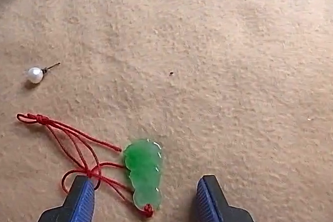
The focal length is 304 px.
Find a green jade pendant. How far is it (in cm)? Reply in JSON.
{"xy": [145, 170], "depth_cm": 13.2}
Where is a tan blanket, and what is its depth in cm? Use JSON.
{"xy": [250, 54], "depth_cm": 14.5}
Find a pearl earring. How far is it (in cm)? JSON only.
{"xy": [35, 74], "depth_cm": 15.2}
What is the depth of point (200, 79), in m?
0.144
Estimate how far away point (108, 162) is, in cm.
13.7
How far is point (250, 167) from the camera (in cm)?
12.7
